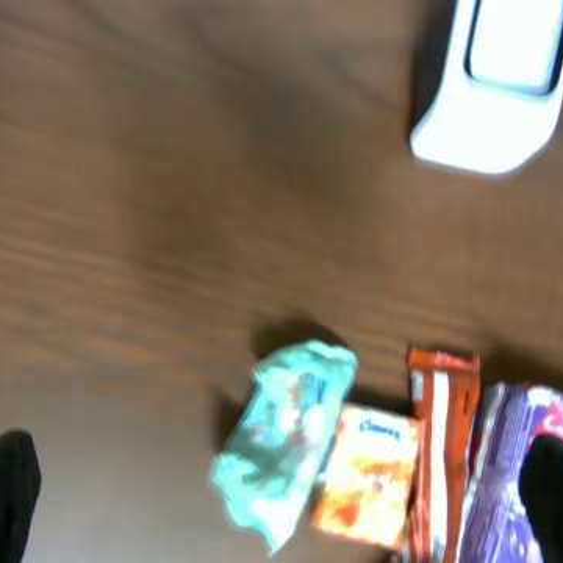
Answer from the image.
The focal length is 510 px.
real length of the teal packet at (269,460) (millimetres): 109
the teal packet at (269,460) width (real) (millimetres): 51
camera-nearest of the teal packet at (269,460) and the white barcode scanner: teal packet
